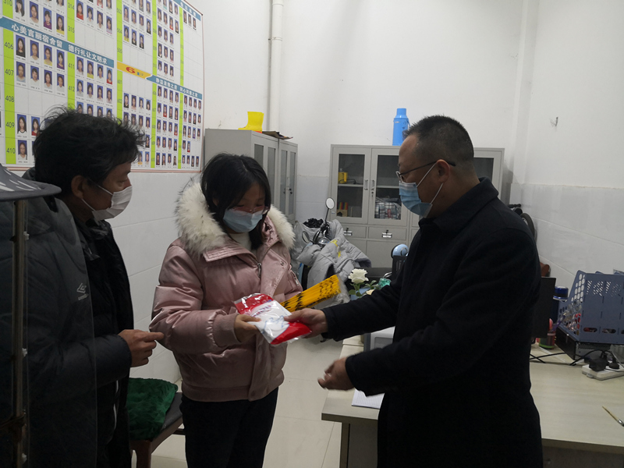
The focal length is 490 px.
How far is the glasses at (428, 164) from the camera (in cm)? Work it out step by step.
Edges: (398, 177), (454, 162)
Actual size: about 15.2 cm
Apparent size = sqrt((454 - 398)^2 + (177 - 162)^2) = 58 px
Distance from the camera = focal length * actual size / apparent size = 490 * 15.2 / 58 = 128.4 cm
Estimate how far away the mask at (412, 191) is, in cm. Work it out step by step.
Edges: (402, 204), (442, 184)
Actual size: about 11.5 cm
Apparent size = sqrt((442 - 402)^2 + (204 - 184)^2) = 45 px
Distance from the camera = focal length * actual size / apparent size = 490 * 11.5 / 45 = 125.2 cm
